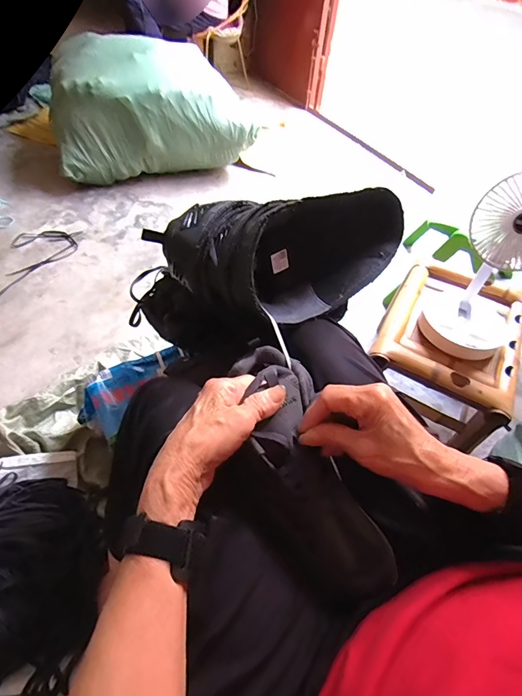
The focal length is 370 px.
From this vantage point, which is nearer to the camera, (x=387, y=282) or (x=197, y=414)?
(x=197, y=414)

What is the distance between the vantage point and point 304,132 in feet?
6.48

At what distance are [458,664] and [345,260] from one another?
42.7 cm

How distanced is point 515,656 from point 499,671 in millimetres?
15

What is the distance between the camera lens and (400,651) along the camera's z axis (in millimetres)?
249

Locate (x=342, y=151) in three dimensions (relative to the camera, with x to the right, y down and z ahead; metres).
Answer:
(0.431, -1.035, 1.969)

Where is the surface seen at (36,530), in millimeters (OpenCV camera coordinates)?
(-366, 297, 609)

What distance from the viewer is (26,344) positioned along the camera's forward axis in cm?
100.1

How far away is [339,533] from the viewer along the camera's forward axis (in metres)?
0.33

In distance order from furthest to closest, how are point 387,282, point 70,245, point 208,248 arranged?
point 387,282
point 70,245
point 208,248

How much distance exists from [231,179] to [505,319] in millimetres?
1307

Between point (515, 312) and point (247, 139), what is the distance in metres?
1.15

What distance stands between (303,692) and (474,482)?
0.20 metres

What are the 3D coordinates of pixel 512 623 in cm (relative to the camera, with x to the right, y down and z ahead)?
(16.3, 17.8, 24.2)

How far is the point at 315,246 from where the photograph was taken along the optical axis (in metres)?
0.50

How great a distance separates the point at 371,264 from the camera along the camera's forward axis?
1.690ft

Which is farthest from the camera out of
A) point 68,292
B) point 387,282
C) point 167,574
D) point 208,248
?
point 387,282

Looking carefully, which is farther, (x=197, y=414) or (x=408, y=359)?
(x=408, y=359)

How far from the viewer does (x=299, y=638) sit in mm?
306

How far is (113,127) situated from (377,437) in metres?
1.48

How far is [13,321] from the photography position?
1.05m

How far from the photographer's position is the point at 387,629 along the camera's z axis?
267mm

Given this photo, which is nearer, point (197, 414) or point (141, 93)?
point (197, 414)
